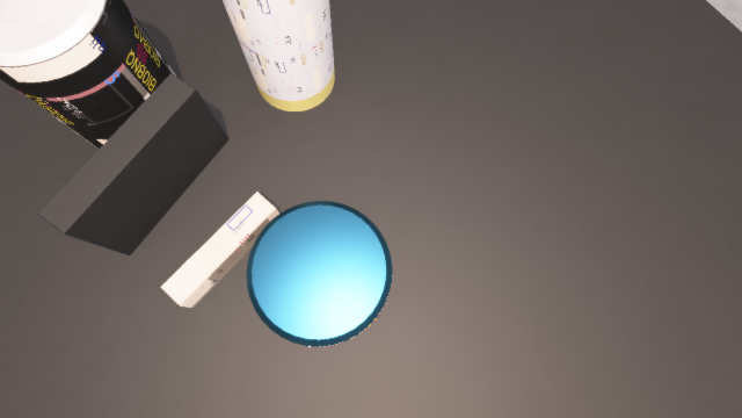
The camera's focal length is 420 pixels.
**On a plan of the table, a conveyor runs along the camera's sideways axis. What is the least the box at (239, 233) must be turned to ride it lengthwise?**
Approximately 49°.

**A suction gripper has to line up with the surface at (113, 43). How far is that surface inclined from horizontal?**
Approximately 90°.

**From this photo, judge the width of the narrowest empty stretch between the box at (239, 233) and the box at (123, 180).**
Approximately 4 cm.

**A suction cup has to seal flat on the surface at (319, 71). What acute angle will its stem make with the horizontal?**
Approximately 0°.

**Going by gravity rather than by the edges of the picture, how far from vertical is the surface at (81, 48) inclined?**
Approximately 1°.

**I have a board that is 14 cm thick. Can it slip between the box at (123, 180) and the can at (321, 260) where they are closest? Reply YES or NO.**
NO.

